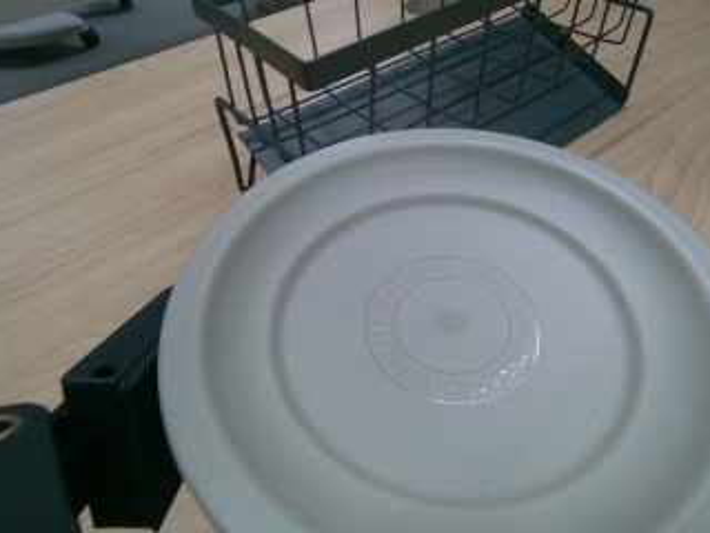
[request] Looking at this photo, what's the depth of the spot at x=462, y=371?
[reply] 7.1 centimeters
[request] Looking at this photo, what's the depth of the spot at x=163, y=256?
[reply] 23.6 centimeters
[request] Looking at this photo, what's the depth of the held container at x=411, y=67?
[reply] 29.9 centimeters
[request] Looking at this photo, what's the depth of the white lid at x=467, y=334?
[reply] 7.4 centimeters
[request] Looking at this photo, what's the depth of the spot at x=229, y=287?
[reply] 7.5 centimeters
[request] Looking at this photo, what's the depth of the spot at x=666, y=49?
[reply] 34.6 centimeters
